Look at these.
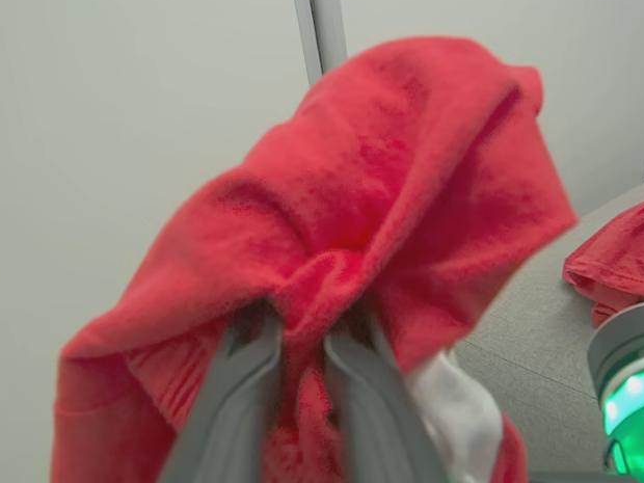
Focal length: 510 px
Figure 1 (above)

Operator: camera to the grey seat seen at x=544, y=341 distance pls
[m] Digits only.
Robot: 0.514
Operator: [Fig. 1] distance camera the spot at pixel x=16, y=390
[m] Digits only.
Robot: 0.582
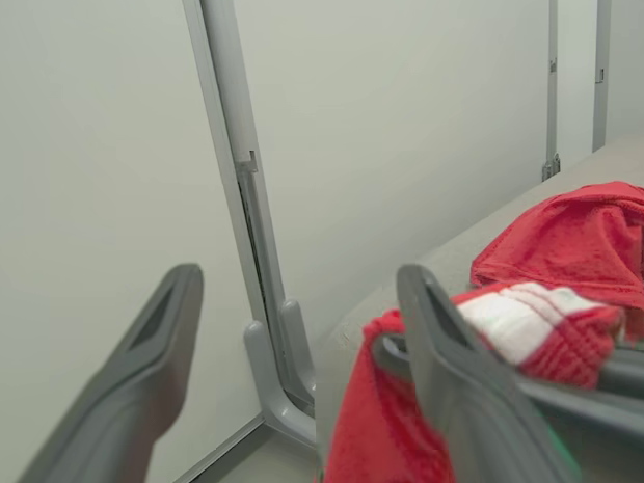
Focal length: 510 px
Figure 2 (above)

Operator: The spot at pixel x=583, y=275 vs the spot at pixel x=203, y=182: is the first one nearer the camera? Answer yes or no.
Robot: yes
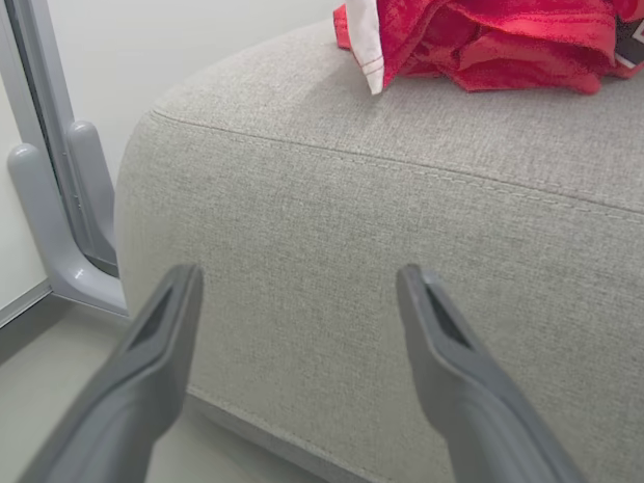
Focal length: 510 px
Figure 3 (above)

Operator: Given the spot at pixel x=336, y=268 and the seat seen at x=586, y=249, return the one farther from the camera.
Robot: spot at pixel x=336, y=268
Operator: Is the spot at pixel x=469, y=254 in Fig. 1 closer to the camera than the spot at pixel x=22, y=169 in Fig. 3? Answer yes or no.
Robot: yes
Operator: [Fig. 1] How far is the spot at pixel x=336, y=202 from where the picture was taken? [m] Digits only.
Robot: 0.089
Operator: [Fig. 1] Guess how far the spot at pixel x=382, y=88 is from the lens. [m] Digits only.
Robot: 0.095
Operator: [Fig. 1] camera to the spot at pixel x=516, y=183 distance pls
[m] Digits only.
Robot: 0.086
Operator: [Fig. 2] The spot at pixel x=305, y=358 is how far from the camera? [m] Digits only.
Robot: 0.889
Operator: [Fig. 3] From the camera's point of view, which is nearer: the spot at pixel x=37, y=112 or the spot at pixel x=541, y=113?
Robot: spot at pixel x=541, y=113
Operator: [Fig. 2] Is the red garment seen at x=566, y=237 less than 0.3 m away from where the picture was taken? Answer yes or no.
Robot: no
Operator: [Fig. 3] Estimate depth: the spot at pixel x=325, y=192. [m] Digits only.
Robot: 0.276
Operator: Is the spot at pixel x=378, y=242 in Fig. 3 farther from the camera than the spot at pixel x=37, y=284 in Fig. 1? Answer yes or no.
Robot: no
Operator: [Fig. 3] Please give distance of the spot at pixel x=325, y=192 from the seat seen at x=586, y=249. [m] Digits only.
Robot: 0.129
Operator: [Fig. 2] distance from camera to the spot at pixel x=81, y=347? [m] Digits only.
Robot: 0.610
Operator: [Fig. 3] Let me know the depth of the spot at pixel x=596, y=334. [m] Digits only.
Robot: 0.225
